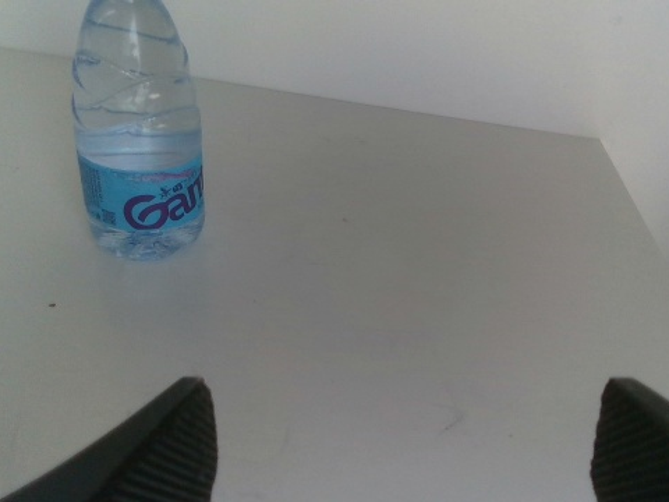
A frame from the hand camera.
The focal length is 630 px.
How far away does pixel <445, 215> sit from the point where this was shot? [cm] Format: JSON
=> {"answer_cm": 47}
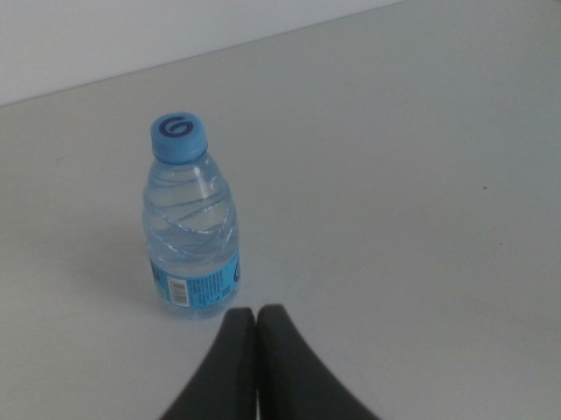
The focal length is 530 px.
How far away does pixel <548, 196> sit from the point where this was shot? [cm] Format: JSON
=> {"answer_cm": 49}
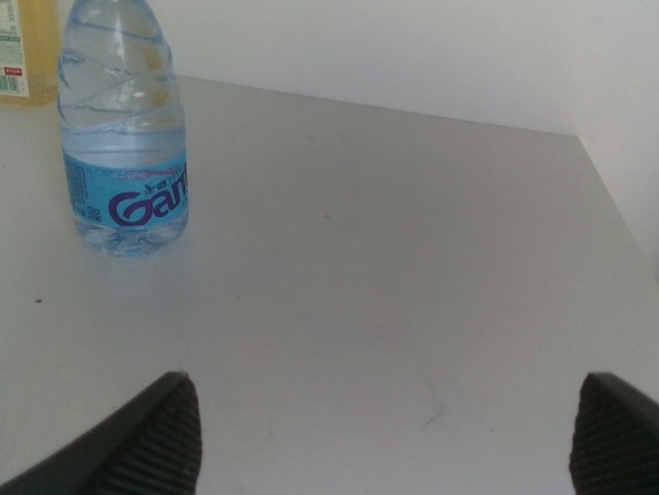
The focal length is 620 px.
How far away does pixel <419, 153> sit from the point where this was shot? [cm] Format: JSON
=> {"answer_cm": 56}
